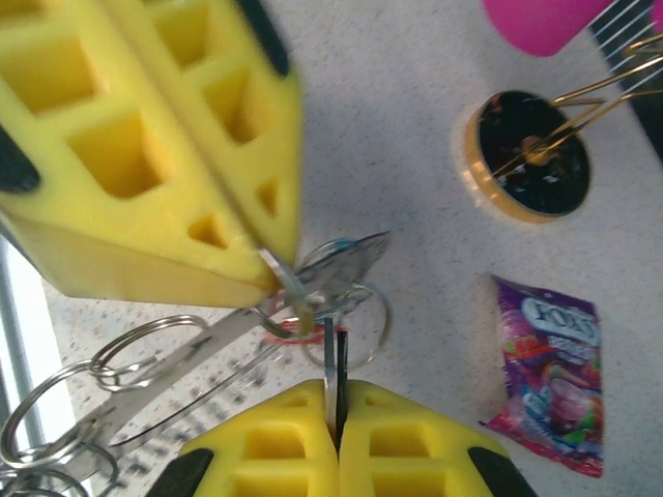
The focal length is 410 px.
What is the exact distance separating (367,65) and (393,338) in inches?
11.28

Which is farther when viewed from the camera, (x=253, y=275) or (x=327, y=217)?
(x=327, y=217)

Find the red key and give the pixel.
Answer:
(304, 338)

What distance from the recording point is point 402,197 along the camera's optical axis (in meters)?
0.402

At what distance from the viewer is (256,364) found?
0.318 m

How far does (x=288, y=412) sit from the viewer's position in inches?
2.95

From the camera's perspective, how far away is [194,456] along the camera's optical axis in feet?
0.202

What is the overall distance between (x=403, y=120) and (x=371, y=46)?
0.310ft

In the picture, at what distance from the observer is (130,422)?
28.7cm

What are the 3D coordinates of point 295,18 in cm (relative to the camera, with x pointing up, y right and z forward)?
(24.7, -3.9, 42.3)

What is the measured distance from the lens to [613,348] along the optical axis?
16.85 inches

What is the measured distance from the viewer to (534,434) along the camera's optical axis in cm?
33.1

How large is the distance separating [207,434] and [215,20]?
6.8 centimetres

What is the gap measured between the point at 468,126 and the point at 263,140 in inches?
16.85

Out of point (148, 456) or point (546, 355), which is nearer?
point (148, 456)

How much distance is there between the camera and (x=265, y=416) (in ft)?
0.240

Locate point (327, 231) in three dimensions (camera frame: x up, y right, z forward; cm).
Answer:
(1.9, -0.5, 36.9)

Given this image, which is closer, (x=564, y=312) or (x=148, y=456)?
(x=148, y=456)
